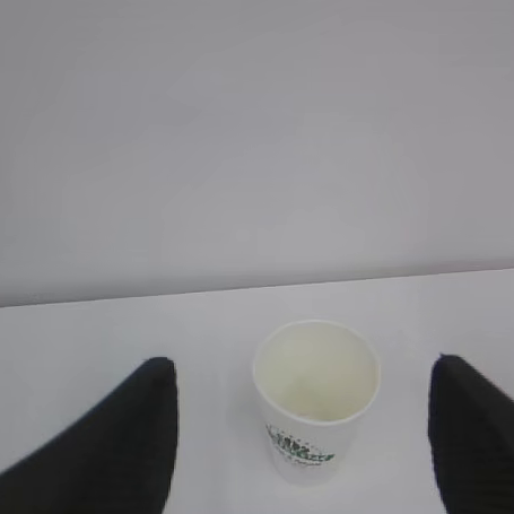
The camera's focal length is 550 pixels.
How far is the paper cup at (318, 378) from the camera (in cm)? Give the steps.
Real size ≈ 10.9 cm
Opposite edges: (305, 321), (338, 464)
Apparent size = √((338 - 305)² + (464 - 321)²) = 147 px
Depth = focal length × real size / apparent size = 550 × 10.9 / 147 = 40.8 cm
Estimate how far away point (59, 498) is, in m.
0.070
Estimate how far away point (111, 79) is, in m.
0.442
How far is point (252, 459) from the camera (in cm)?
45.8
